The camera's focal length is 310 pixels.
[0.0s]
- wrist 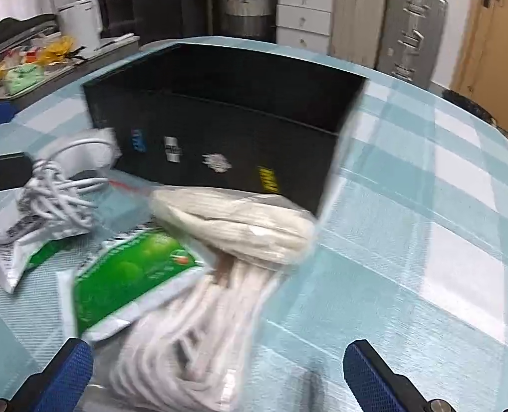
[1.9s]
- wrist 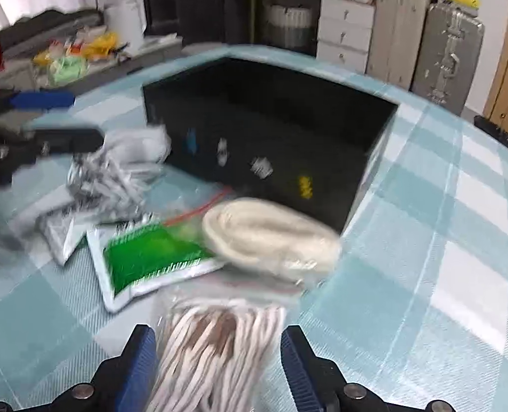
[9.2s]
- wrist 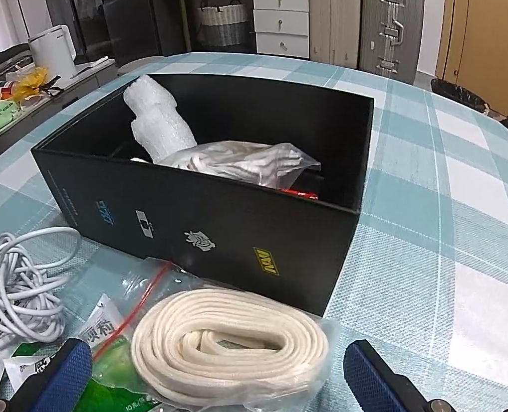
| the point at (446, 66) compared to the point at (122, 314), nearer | The point at (122, 314) |
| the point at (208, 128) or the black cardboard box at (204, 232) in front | The black cardboard box at (204, 232) |
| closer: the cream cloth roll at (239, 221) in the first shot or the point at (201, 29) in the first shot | The cream cloth roll at (239, 221) in the first shot |
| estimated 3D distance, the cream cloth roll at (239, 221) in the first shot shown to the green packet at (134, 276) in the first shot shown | 5.3 cm |
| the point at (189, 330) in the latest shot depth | 12.4 cm |
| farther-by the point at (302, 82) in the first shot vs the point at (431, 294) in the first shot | 7.5 cm |
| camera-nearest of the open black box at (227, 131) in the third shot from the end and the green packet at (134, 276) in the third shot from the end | The green packet |
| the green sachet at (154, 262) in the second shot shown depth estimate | 16.9 cm |
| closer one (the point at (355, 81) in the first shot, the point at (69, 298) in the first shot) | The point at (69, 298) in the first shot |
